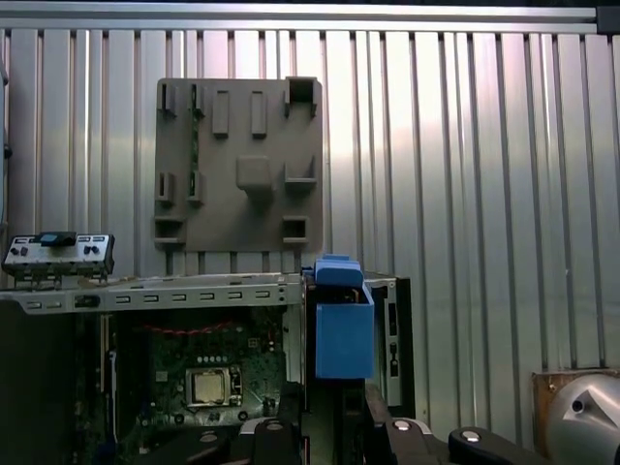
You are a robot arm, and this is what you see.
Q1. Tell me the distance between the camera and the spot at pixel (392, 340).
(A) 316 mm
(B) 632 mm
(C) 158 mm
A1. A

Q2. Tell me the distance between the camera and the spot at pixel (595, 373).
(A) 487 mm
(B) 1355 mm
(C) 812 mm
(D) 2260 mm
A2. A

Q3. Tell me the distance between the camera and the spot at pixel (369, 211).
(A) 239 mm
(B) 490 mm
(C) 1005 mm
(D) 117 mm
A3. B

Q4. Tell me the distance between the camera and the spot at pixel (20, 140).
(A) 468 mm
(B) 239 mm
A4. A

